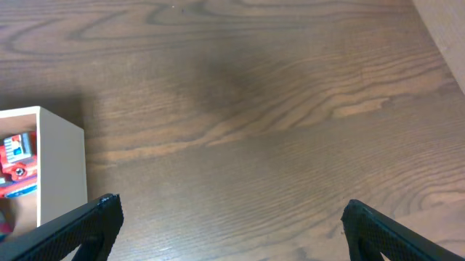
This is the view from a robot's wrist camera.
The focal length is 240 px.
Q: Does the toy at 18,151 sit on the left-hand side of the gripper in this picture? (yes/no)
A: Yes
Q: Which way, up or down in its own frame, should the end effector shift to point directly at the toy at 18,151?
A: Down
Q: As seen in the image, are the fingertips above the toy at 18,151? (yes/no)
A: No
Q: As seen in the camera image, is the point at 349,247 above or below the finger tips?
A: Below
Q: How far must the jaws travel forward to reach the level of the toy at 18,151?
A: 161mm
